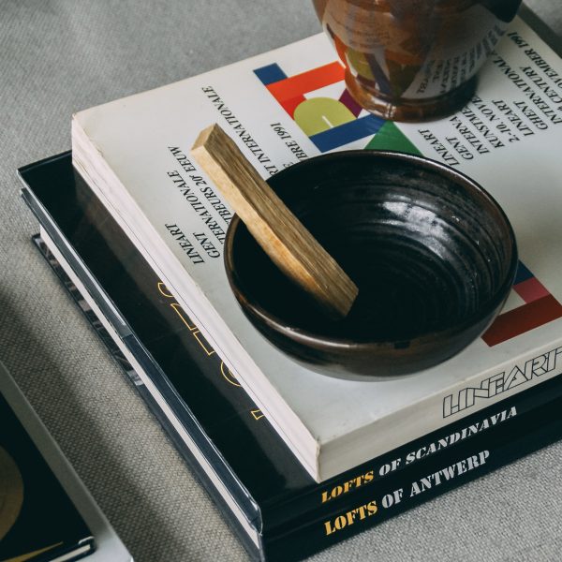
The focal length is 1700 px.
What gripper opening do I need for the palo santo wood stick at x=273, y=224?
1.9 centimeters

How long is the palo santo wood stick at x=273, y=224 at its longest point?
10.1 centimeters

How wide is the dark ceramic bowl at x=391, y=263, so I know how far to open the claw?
13.1 centimeters

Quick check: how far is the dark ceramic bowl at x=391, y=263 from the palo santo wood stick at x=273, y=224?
7.9 centimeters

